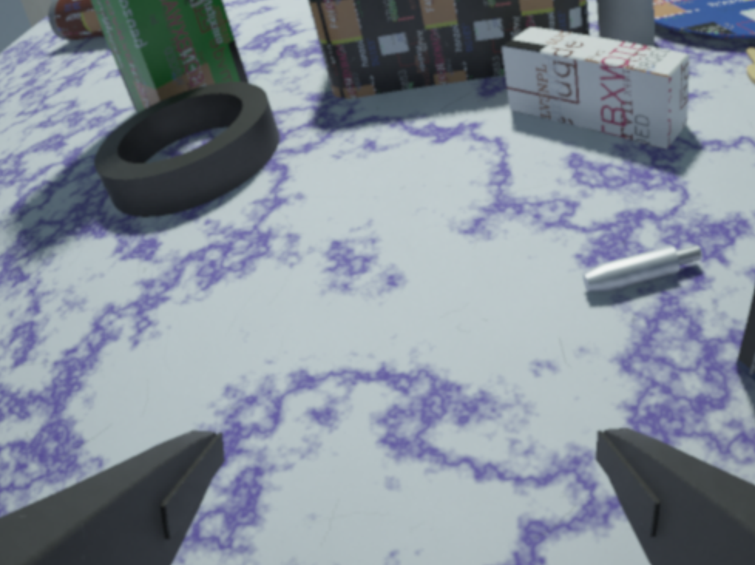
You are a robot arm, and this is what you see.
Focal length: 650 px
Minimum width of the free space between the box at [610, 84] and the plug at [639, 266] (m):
0.075
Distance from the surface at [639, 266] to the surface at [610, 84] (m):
0.105
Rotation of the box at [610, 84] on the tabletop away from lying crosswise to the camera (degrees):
43
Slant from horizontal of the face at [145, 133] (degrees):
90
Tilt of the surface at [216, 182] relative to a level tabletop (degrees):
90
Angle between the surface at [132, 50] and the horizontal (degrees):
89
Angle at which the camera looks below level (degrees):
40
